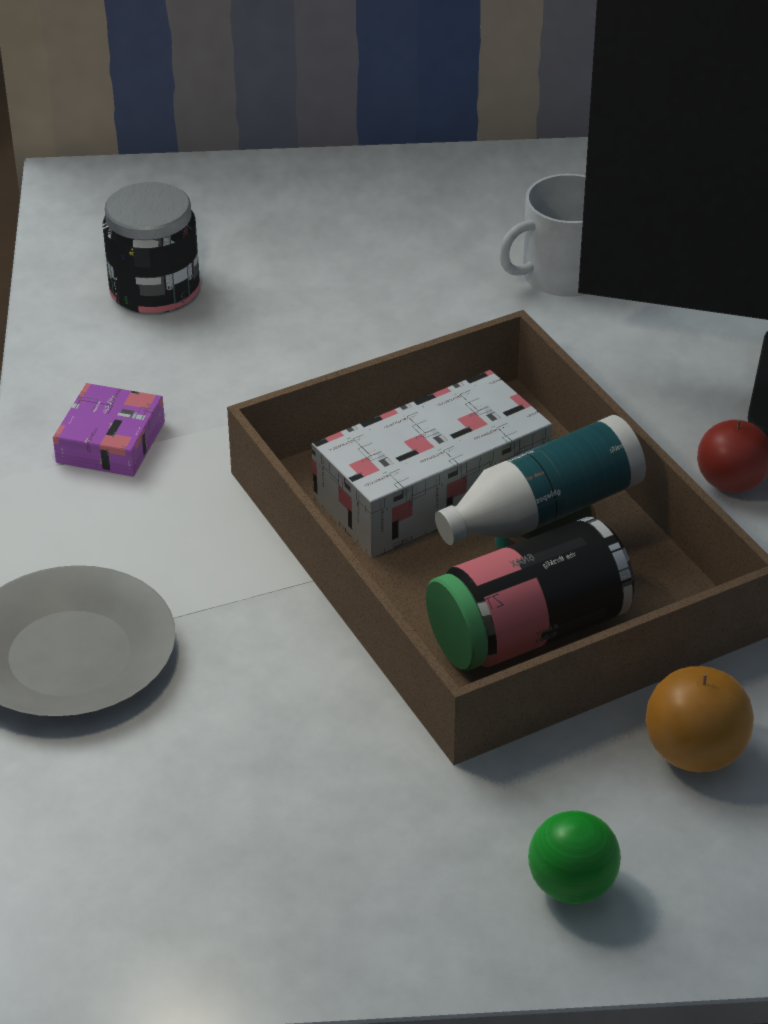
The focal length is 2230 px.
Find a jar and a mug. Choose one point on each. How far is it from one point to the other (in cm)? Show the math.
Jar: pixel (530, 594), depth ≈ 175.4 cm
Mug: pixel (550, 235), depth ≈ 214.9 cm
Gap in the image plane ≈ 33.4 cm
Depth gap = 214.9 - 175.4 = 39.5 cm
Total distance = √(gap in the image plane² + depth gap²) = √(33.4² + 39.5²) = 51.7 cm
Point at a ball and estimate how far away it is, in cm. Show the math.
Position in the image: (574, 857)
Opposite edges: (528, 857), (620, 857)
Span in the image = 620 - 528 = 92 px
True span ≈ 6.6 cm
Distance from the camera = focal length × true span / span in the image = 2230 × 6.6 / 92 = 160.0 cm
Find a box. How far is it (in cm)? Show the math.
Position in the image: (109, 429)
Opposite edges: (63, 421), (155, 437)
Span in the image = √((155 - 63)² + (437 - 421)²) = 93 px
True span ≈ 8.4 cm
Distance from the camera = focal length × true span / span in the image = 2230 × 8.4 / 93 = 201.4 cm
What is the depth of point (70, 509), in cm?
195.1
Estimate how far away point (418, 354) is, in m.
2.00
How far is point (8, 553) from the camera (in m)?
1.91
